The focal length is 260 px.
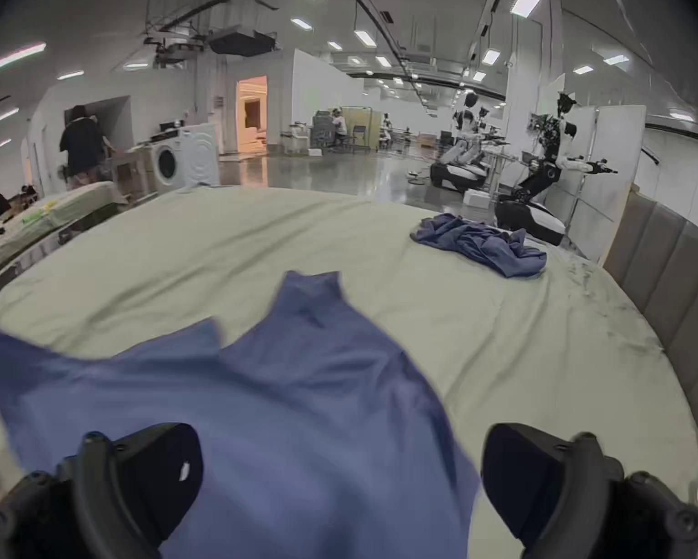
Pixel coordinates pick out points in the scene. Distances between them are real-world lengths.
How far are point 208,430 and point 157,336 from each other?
17.5 cm

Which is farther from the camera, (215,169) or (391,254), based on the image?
(215,169)

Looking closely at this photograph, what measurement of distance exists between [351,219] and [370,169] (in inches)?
168.09

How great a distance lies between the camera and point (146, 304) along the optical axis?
1.122ft

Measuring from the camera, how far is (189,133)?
212.9cm

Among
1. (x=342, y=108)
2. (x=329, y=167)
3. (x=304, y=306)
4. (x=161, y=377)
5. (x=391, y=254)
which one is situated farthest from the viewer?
(x=342, y=108)

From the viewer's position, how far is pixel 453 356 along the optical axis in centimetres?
31.0

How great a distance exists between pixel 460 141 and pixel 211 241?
3.882 meters

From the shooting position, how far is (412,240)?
62.4 cm

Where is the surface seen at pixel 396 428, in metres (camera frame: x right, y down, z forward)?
(0.048, 0.144, 0.223)

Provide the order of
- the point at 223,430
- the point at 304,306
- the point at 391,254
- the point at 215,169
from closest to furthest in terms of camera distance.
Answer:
the point at 223,430 → the point at 304,306 → the point at 391,254 → the point at 215,169

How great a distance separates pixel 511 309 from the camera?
0.414 m

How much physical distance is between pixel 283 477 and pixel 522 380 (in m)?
0.312

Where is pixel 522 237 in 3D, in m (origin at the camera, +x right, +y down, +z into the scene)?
(0.468, -0.125, 0.597)

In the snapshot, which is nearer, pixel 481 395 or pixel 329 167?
pixel 481 395

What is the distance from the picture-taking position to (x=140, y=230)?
0.622 meters

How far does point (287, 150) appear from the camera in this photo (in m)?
6.255

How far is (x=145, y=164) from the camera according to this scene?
91.03 inches

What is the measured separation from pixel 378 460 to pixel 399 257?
1.351ft

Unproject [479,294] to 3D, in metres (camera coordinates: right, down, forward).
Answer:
(0.243, 0.023, 0.445)

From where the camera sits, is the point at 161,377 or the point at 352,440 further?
the point at 161,377

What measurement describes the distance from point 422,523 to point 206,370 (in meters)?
0.273

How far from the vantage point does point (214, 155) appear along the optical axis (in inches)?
102.46
